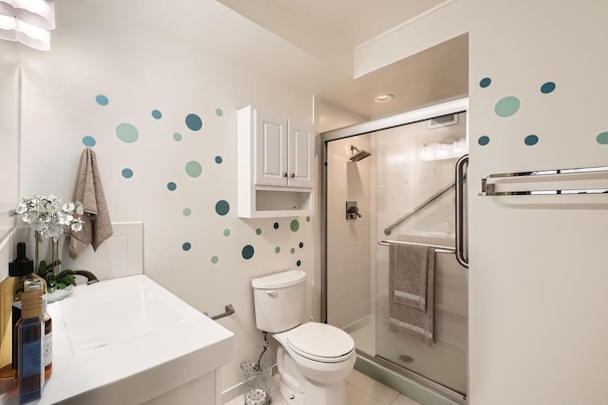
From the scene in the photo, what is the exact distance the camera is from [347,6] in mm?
1583

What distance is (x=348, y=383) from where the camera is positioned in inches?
76.3

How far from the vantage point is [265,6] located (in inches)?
57.7

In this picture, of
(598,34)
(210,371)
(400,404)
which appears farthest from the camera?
(400,404)

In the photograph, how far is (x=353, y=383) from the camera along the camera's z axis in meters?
1.94

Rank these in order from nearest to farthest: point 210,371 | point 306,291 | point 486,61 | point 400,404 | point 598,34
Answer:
point 210,371, point 598,34, point 486,61, point 400,404, point 306,291

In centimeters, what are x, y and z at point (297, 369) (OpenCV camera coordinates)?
(-4, 103, 169)

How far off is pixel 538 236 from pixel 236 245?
1.61m

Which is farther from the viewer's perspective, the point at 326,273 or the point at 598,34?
the point at 326,273

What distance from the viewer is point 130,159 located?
4.48 feet

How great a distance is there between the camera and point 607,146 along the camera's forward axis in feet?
3.67

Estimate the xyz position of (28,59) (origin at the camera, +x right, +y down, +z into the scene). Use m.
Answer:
(-1.11, -0.58, 1.10)

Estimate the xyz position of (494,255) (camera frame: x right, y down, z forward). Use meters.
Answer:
(0.95, 0.27, 1.37)

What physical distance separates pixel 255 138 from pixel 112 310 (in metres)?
1.14

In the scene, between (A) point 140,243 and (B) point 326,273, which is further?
(B) point 326,273

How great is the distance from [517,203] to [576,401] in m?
0.86

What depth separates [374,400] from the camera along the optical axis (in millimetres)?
1759

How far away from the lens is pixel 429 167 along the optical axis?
1.89m

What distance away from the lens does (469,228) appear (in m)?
1.46

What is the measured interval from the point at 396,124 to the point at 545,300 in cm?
124

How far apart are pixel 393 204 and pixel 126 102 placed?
5.94ft

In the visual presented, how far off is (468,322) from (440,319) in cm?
21

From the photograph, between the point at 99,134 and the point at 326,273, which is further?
the point at 326,273
